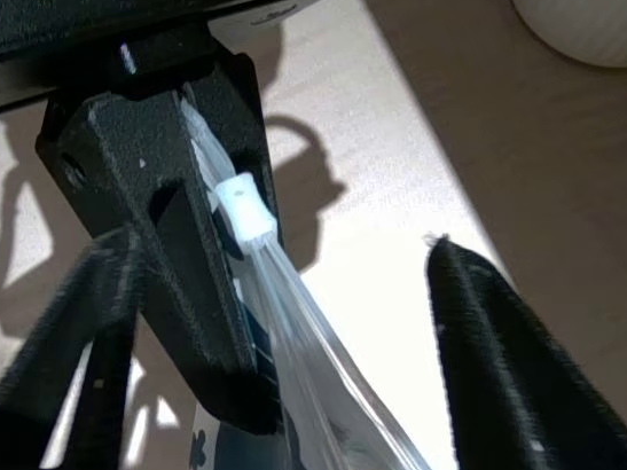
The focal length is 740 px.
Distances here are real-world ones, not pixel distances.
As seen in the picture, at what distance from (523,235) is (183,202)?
0.211 m

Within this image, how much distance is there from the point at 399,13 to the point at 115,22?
0.785 feet

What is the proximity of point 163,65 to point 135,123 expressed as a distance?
1.4cm

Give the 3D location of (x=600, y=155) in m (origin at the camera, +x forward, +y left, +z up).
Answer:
(0.339, -0.121, 0.034)

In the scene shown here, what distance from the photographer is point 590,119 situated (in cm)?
34.5

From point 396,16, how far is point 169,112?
233 mm

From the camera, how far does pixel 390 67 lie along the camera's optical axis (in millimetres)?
344

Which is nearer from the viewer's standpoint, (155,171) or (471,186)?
(155,171)

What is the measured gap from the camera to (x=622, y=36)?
0.335 metres

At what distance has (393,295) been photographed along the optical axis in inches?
11.99

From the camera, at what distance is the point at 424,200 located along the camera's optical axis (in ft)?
1.055

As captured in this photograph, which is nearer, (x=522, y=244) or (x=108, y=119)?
(x=108, y=119)

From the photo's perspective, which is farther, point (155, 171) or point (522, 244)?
point (522, 244)

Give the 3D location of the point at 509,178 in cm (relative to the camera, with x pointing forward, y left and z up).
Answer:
(33.0, -8.1, 2.4)

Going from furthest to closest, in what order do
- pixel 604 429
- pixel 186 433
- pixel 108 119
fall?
pixel 186 433 > pixel 108 119 > pixel 604 429

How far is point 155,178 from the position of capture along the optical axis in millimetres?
141

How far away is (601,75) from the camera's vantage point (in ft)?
1.165

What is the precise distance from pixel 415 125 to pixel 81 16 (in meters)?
0.218

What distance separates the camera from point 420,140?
0.332 meters

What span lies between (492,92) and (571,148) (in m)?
0.042

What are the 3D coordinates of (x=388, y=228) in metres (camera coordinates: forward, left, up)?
(0.315, -0.029, 0.003)

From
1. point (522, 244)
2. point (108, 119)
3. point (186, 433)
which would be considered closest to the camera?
point (108, 119)

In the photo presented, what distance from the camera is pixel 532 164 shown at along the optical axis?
33.4cm
